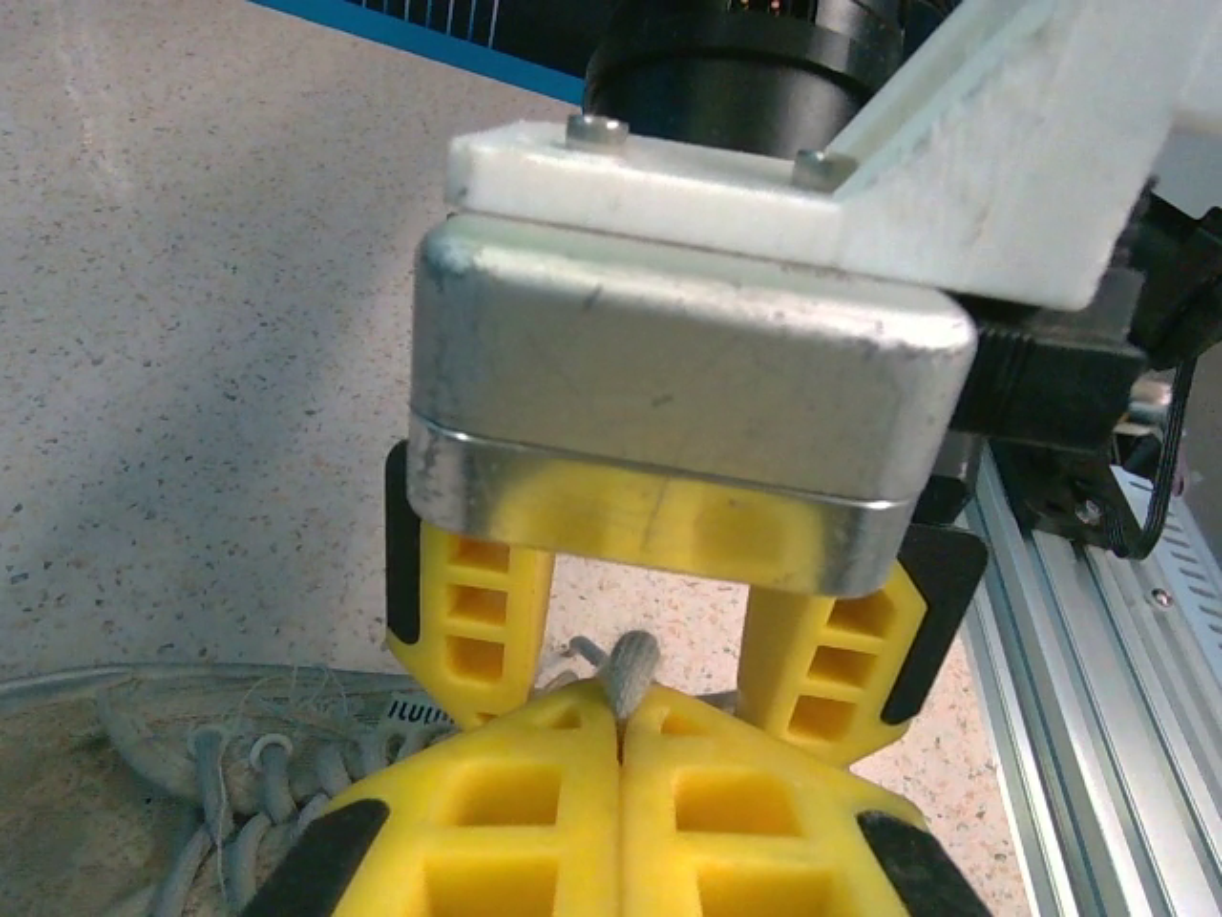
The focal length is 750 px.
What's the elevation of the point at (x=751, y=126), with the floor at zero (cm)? 19.3 centimeters
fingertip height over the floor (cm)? 14.7 centimeters
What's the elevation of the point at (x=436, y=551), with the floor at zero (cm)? 13.0 centimeters
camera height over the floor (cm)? 23.5 centimeters
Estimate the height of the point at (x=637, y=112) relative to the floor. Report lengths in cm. 18.7 centimeters
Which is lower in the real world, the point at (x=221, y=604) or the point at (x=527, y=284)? the point at (x=221, y=604)
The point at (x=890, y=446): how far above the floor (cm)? 20.2 centimeters
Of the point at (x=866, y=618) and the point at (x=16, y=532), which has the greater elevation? the point at (x=866, y=618)
